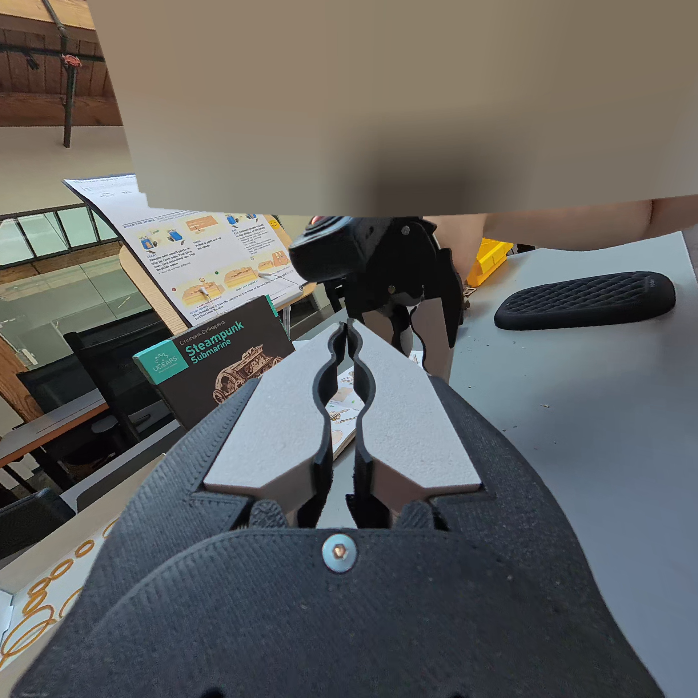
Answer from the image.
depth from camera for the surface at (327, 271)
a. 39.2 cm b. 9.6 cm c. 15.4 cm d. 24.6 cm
c
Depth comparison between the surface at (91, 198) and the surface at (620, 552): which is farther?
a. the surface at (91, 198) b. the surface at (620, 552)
a
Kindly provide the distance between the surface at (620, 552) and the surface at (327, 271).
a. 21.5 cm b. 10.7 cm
a
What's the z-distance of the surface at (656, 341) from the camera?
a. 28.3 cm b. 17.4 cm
a
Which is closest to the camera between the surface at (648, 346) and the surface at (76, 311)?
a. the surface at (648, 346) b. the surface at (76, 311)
a
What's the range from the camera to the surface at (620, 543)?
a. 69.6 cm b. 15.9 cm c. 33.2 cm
b
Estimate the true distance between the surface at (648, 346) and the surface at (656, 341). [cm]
0.9 cm.
